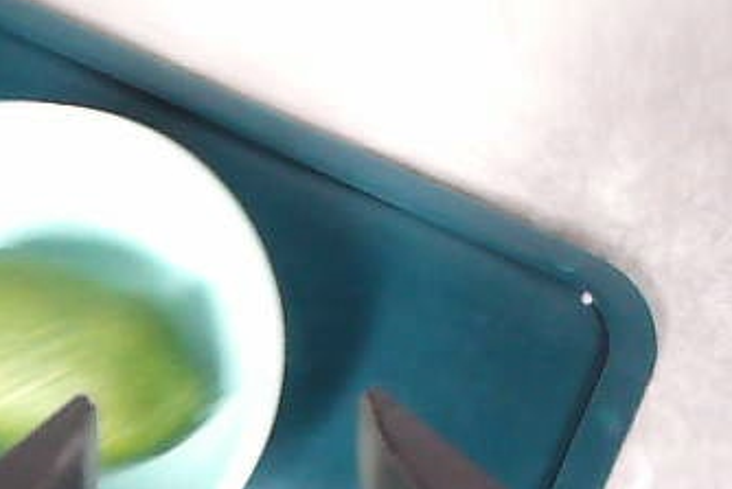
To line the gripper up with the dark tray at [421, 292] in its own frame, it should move 56 millimeters right and 56 millimeters down.
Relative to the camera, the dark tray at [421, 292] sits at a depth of 280 millimeters.
